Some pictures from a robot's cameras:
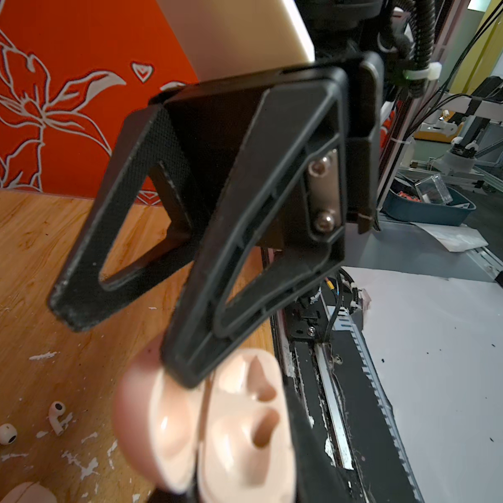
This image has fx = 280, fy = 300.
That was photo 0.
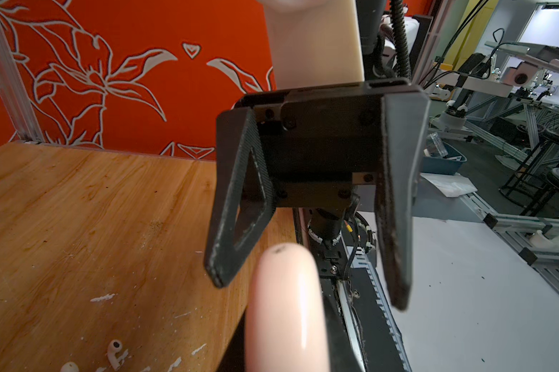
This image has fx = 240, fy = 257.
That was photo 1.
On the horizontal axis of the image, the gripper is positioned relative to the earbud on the right.
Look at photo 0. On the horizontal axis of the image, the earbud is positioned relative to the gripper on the left.
